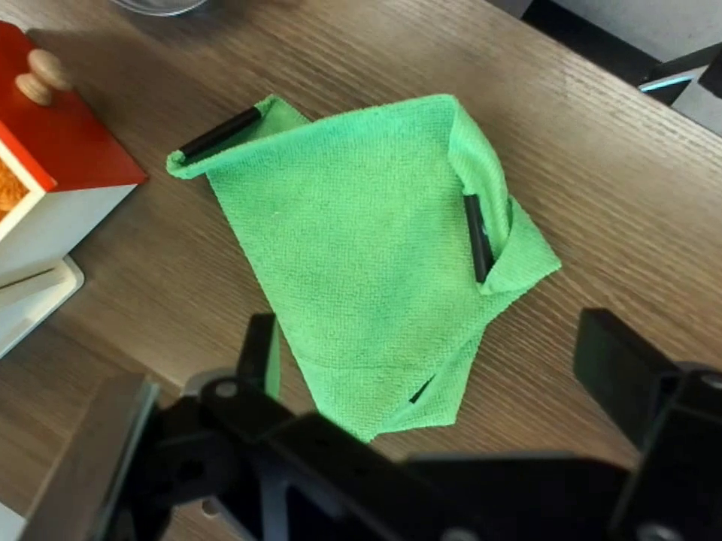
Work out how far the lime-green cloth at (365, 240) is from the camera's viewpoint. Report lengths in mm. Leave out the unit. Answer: 322
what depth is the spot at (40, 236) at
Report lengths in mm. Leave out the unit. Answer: 288
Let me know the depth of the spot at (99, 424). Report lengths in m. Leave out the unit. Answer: 0.097
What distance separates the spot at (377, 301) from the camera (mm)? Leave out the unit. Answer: 327
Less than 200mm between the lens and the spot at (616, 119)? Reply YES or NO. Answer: NO
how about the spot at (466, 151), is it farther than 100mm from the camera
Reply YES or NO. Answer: YES
